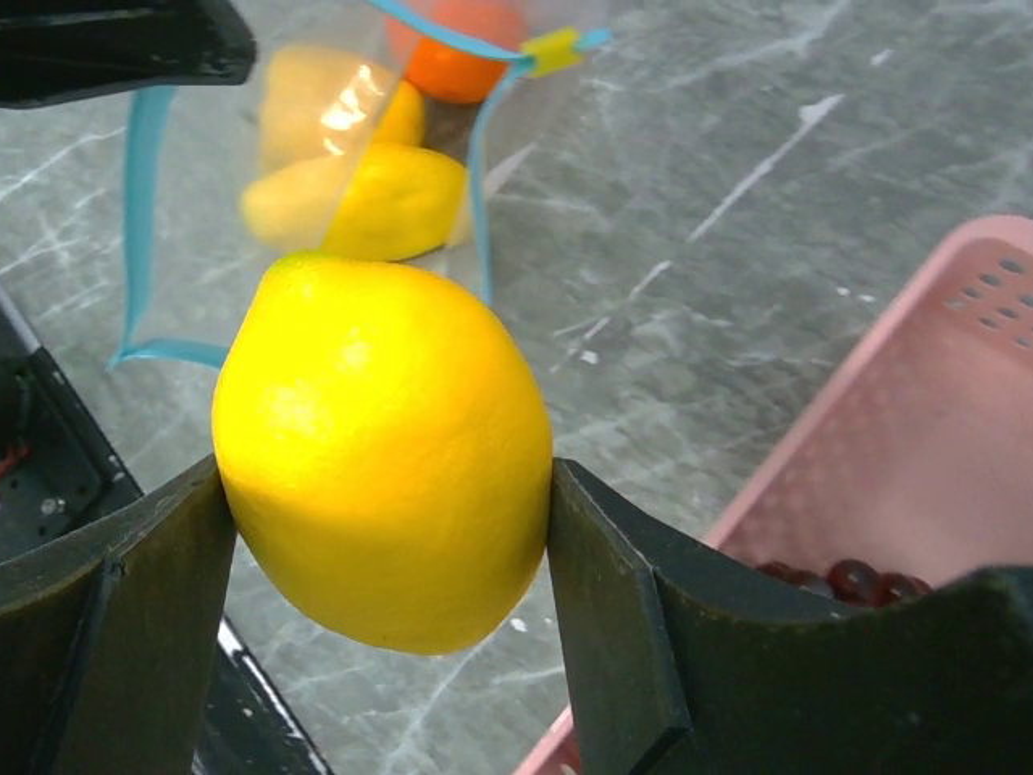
> The pink basket and the orange at (x=455, y=76): which one is nearer to the camera? Answer in JSON.
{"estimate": "pink basket"}
> How much is the width of the yellow fruit at (x=380, y=420) (cm)? Answer in JSON.
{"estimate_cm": 6.3}
> How far back from the lens is the yellow fruit at (x=380, y=420) (cm)? Answer in JSON.
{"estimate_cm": 11.6}
